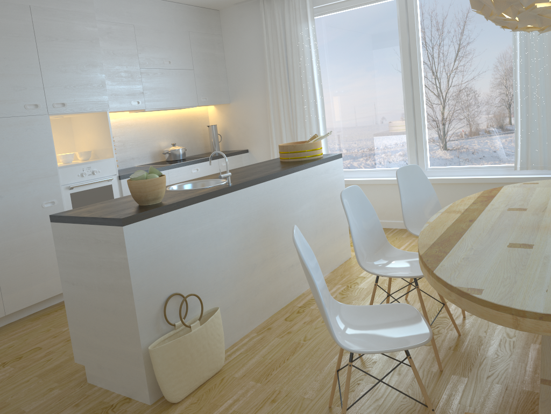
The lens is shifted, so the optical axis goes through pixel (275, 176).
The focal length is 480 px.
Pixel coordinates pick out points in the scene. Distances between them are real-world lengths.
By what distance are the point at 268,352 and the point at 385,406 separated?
0.81 m

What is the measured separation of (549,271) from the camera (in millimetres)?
1618

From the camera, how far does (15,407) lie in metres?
2.48

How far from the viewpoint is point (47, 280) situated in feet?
12.5

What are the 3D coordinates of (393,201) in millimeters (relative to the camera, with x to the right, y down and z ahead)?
(1261, 268, 5110)

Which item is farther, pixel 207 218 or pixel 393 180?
pixel 393 180

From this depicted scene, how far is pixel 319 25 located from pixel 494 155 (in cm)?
233

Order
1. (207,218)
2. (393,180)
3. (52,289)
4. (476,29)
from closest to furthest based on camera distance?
(207,218) → (52,289) → (476,29) → (393,180)

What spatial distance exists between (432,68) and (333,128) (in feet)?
4.12

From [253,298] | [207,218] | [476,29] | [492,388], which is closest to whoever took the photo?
[492,388]

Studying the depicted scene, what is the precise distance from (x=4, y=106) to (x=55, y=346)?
1790mm

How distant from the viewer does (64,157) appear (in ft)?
13.9

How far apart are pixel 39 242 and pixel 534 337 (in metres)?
3.50

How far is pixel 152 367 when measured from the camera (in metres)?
2.37

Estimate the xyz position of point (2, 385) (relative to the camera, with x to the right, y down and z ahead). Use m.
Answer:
(-1.56, 1.19, 2.72)

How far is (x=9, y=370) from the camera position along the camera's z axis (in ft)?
9.49

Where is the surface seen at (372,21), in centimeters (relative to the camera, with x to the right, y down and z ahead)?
(102, -162, 500)

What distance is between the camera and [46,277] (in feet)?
12.5

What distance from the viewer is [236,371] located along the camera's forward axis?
102 inches

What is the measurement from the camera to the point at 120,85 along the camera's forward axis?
4.68 m

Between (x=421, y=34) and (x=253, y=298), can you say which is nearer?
(x=253, y=298)

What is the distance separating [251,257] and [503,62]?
305 centimetres

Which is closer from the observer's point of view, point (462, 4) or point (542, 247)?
point (542, 247)
